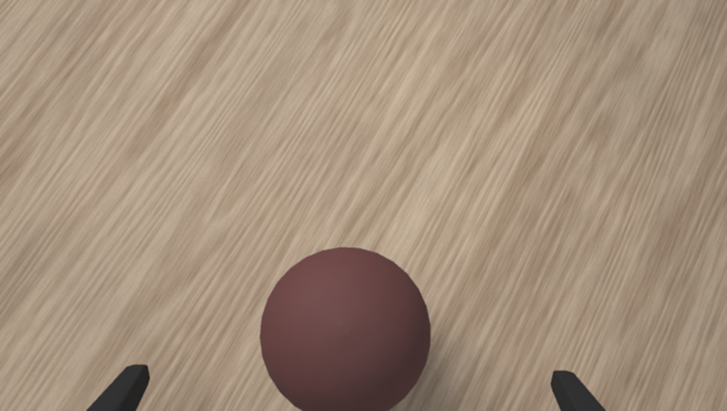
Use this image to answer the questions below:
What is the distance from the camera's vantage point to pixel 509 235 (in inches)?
8.30

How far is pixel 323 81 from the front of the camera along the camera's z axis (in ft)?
0.742

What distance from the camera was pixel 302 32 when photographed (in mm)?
232

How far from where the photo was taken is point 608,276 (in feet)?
0.680

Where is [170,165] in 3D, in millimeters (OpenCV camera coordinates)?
(-80, -16, 215)

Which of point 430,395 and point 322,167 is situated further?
point 322,167

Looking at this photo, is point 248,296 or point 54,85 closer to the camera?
point 248,296

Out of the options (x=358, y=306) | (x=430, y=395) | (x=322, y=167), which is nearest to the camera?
(x=358, y=306)

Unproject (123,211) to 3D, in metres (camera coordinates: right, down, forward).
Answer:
(-0.097, 0.002, 0.210)

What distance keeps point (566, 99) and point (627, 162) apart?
0.120 feet

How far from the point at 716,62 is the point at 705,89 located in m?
0.015

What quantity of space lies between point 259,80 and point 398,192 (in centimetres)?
7.8

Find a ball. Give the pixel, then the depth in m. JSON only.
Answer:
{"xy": [345, 332], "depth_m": 0.145}

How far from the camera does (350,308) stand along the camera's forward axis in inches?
5.82

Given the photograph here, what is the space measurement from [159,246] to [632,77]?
0.214 m

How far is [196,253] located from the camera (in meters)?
0.206

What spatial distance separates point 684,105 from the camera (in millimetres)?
227

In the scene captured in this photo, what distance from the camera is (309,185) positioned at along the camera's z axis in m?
0.214
